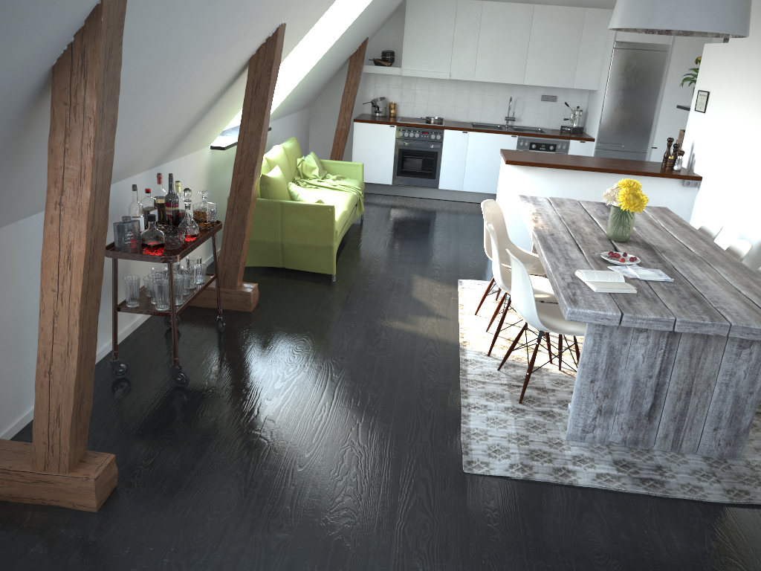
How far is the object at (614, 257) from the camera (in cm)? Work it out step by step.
Endpoints: (599, 255), (633, 259)
Actual size: about 18.2 cm
Apparent size = sqrt((633 - 599)^2 + (259 - 255)^2) = 34 px
Focal length: about 660 px
Depth = focal length * actual size / apparent size = 660 * 18.2 / 34 = 353.3 cm
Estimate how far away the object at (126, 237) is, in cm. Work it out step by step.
Endpoints: (126, 216), (126, 252)
Actual size: about 18.5 cm
Apparent size = 252 - 216 = 36 px
Depth = focal length * actual size / apparent size = 660 * 18.5 / 36 = 339.2 cm
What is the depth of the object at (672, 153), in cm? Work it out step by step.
Endpoints: (672, 138), (665, 168)
Actual size: about 28.5 cm
Apparent size = sqrt((672 - 665)^2 + (168 - 138)^2) = 31 px
Depth = focal length * actual size / apparent size = 660 * 28.5 / 31 = 606.8 cm
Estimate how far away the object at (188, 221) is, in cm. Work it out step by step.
Endpoints: (188, 188), (188, 241)
Actual size: about 29.1 cm
Apparent size = 241 - 188 = 53 px
Depth = focal length * actual size / apparent size = 660 * 29.1 / 53 = 362.4 cm
